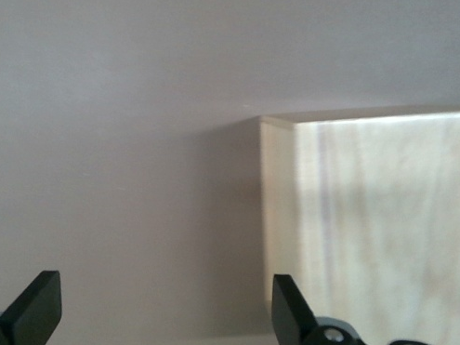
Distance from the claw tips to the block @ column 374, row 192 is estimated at 338 millimetres.
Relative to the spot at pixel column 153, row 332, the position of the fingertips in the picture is higher.
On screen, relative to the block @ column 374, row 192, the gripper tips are lower.
